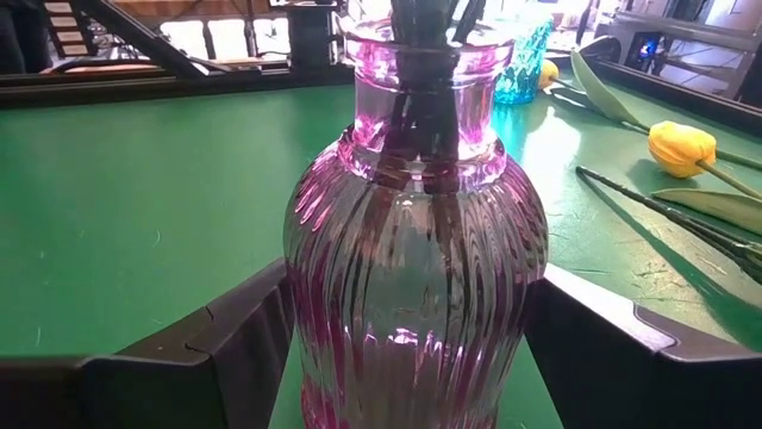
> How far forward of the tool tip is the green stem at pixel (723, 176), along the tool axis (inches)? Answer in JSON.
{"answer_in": 5.9}
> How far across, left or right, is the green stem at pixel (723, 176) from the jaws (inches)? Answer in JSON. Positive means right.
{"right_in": 8.6}
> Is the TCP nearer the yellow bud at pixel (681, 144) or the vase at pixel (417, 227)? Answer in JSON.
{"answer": "vase"}
